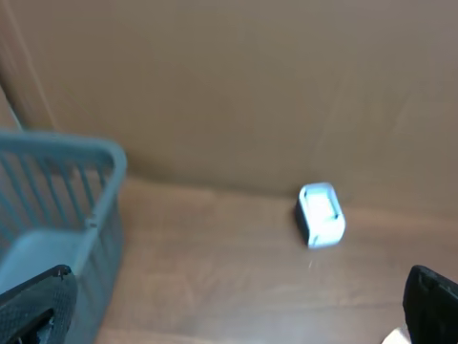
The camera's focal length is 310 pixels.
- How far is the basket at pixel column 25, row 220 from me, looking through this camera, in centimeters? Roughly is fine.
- Approximately 67 centimeters
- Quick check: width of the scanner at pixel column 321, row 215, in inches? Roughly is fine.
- Approximately 5 inches
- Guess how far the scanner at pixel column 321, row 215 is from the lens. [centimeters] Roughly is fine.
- Approximately 72 centimeters
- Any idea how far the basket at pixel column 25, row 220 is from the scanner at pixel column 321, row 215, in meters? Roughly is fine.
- Approximately 0.66 meters
